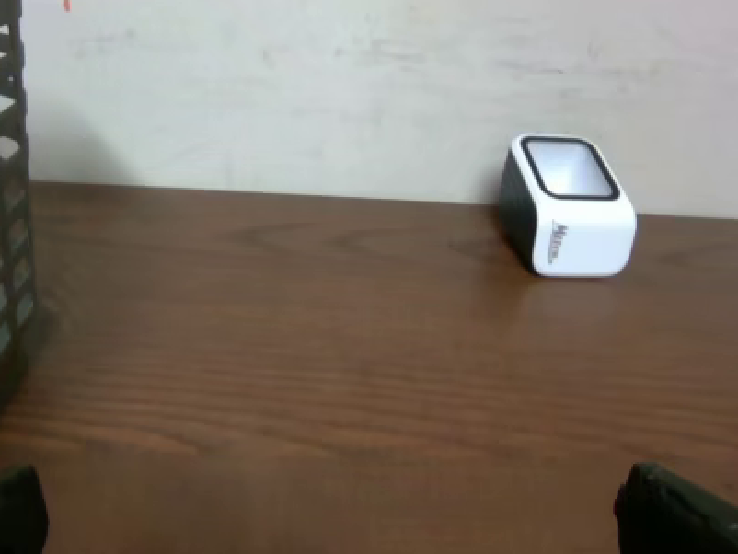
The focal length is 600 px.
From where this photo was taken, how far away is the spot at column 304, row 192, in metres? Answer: 0.613 metres from the camera.
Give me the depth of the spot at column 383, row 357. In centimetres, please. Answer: It's 39.9 centimetres away.
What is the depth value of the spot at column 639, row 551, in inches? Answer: It's about 3.5 inches away.
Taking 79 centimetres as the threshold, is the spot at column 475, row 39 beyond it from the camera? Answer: no
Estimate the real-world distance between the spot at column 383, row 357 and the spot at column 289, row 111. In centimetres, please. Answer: approx 28.6 centimetres
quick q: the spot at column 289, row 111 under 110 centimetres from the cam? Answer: yes
